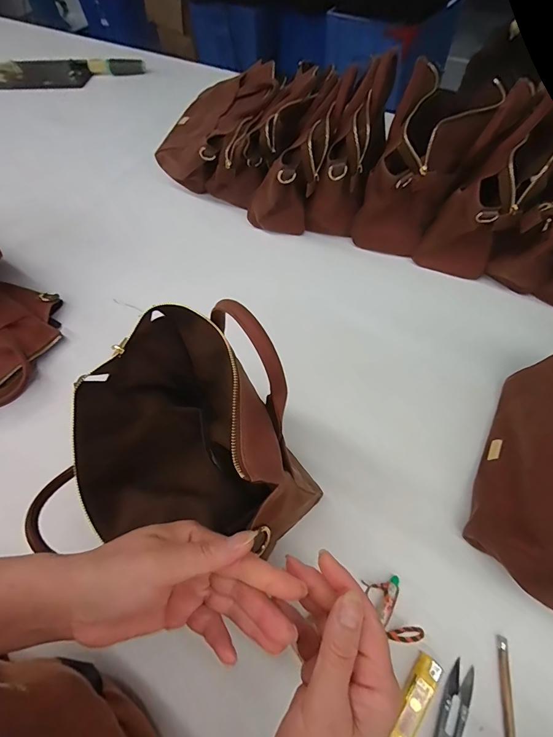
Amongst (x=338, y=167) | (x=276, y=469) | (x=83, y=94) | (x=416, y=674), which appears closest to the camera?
(x=276, y=469)

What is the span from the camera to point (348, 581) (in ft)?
0.80

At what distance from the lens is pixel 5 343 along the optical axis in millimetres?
572

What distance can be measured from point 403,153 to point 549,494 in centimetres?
48.2

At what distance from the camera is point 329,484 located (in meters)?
0.47

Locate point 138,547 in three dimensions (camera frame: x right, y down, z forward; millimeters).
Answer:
(-84, 109, 221)

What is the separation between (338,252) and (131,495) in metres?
0.58

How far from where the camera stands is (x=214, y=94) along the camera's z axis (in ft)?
2.64

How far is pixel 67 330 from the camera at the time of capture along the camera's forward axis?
624 mm

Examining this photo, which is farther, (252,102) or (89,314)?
(252,102)

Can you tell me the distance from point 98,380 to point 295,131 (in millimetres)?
541

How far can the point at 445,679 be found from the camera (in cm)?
35.9

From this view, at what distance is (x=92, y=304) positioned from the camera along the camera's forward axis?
650 millimetres

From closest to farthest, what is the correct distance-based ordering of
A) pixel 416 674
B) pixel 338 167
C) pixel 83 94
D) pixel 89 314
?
pixel 416 674 → pixel 338 167 → pixel 89 314 → pixel 83 94

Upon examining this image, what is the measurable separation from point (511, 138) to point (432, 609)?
2.045ft

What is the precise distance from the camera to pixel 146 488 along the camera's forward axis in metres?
0.35

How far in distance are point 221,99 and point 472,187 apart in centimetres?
56.7

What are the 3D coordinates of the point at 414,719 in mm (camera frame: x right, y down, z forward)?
(129, 329, 342)

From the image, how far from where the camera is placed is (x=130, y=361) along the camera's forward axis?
15.25 inches

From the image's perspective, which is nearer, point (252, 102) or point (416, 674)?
point (416, 674)

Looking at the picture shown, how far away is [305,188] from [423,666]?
66.4 centimetres

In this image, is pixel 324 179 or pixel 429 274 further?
pixel 429 274

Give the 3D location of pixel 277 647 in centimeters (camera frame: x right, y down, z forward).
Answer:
(0.1, 17.5, 22.9)
